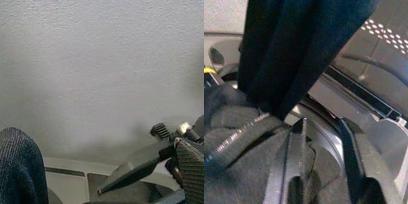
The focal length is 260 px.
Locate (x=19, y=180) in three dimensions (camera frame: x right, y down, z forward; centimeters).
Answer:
(-2.6, 2.5, 7.9)

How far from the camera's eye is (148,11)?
1.761 ft

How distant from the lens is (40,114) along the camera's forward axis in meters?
0.686

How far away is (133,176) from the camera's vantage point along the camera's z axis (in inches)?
7.75

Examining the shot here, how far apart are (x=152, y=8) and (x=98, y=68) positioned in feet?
0.537

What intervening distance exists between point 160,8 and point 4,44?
352 mm

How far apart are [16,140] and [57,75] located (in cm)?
54.3

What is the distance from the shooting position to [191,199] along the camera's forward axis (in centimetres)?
9.5

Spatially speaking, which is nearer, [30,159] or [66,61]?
[30,159]

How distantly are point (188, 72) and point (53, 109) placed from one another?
328 mm

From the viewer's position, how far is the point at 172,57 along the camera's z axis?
57.4 cm

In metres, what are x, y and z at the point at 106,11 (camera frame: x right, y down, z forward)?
(0.008, -0.182, 0.545)

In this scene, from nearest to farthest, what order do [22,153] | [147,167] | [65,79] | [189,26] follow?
[22,153]
[147,167]
[189,26]
[65,79]

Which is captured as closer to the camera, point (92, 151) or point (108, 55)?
point (108, 55)

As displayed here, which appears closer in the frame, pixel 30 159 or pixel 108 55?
pixel 30 159

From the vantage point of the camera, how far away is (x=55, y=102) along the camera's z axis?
0.660m

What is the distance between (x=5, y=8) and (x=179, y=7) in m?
0.359

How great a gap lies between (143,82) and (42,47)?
0.798 feet

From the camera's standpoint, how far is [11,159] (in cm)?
8.1

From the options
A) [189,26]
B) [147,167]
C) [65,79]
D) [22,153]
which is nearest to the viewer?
[22,153]

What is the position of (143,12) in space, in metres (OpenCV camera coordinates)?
(0.080, -0.176, 0.538)

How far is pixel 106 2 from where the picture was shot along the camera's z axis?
0.537 metres

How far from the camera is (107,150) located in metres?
0.713
